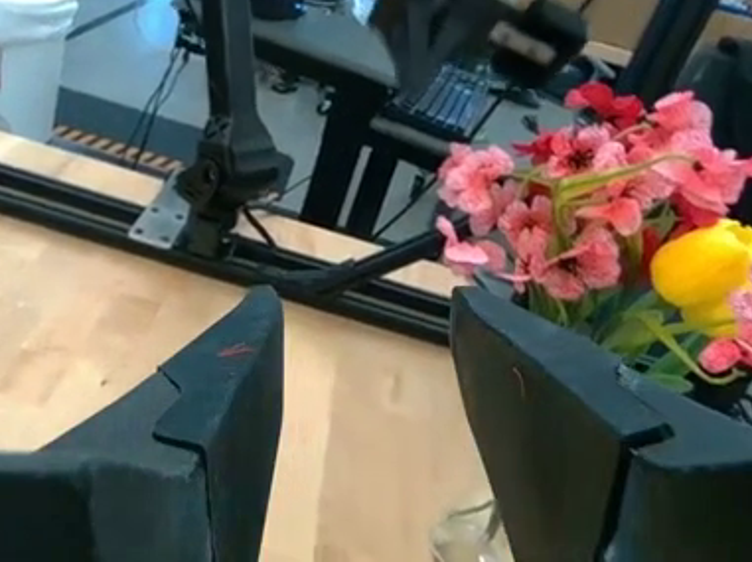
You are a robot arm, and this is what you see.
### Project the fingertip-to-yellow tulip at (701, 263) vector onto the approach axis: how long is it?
14.9 centimetres

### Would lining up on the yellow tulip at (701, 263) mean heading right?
yes

